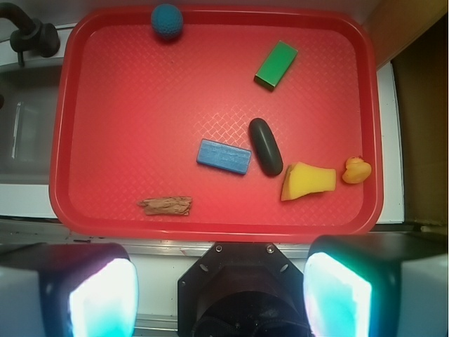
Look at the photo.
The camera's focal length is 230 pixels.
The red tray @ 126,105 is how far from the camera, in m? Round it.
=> 0.30 m
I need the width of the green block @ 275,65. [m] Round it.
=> 0.03 m
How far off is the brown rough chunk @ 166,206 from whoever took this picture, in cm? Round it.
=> 28 cm
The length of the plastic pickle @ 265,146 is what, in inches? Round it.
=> 3 in
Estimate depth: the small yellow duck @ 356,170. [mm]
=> 274 mm
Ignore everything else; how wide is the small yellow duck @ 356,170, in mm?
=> 29 mm
